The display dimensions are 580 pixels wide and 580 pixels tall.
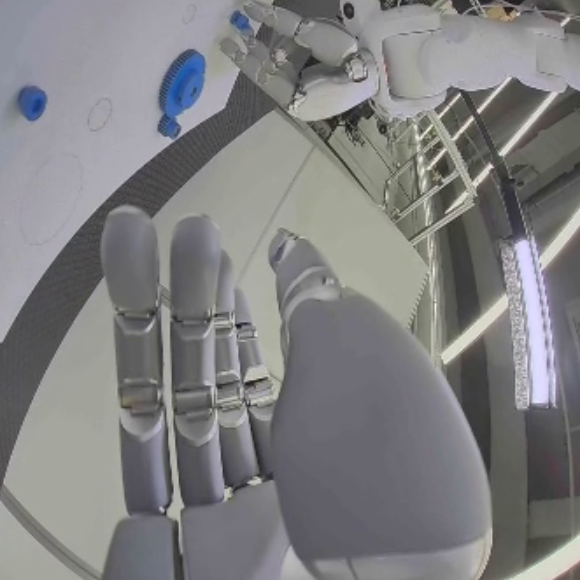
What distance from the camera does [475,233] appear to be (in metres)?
1.86

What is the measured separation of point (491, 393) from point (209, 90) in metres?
2.12

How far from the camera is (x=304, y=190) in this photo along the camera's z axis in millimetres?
980

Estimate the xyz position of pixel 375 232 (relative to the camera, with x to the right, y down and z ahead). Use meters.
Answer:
(0.397, -0.224, 1.059)

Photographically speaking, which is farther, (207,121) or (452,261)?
(452,261)

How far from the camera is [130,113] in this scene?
168 mm

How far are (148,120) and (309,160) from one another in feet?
2.83

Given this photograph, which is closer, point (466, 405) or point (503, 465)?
point (503, 465)

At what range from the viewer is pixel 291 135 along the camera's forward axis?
0.95 meters

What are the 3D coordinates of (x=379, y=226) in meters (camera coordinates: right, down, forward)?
(0.417, -0.247, 1.064)

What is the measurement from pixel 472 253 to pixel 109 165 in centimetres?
251.0

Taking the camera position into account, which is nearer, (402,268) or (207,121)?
(207,121)

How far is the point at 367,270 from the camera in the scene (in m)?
1.05

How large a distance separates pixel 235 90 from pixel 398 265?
98.8 centimetres

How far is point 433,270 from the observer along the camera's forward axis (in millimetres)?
1896

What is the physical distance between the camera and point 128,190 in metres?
0.25

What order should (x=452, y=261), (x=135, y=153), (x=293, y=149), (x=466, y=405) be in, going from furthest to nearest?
(x=452, y=261), (x=466, y=405), (x=293, y=149), (x=135, y=153)

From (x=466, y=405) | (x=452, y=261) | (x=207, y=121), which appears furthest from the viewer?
(x=452, y=261)

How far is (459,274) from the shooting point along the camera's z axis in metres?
1.88

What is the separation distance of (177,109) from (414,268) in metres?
1.19

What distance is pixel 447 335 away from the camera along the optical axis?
1787 mm

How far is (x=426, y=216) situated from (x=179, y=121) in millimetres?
2291

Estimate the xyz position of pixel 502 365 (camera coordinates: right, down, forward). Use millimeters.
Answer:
(1639, 399, 1328)
